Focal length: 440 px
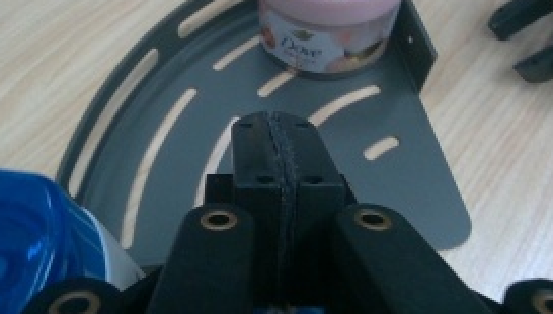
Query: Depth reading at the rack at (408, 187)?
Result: 0.266 meters
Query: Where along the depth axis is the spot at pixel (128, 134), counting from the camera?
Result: 0.280 meters
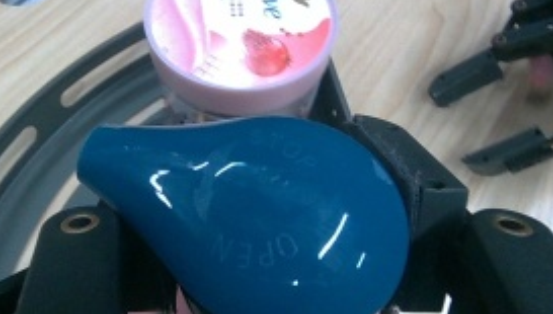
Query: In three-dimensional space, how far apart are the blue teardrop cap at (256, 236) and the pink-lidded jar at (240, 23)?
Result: 0.162 meters
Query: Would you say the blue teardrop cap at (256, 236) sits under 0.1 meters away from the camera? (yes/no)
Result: yes
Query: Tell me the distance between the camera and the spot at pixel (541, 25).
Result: 0.244 meters
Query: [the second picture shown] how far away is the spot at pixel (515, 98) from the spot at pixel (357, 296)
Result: 0.275 meters
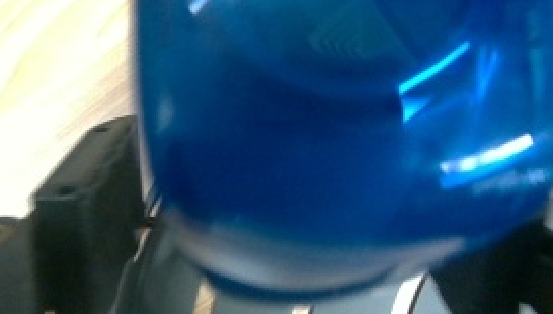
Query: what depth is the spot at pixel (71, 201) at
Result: 0.067 meters
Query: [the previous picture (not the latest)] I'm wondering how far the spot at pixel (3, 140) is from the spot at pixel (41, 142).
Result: 0.031 meters
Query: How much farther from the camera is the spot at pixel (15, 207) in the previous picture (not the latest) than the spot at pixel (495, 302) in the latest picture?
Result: 0.147 meters
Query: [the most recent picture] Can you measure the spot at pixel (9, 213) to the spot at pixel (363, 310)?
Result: 0.159 meters
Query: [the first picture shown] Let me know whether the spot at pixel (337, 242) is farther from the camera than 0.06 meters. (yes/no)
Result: yes
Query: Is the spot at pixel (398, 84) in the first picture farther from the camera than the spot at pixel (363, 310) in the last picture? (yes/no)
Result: yes
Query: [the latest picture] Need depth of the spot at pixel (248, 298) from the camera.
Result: 0.189 meters
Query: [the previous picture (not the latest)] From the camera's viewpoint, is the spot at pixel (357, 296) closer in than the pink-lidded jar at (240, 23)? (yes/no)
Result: yes
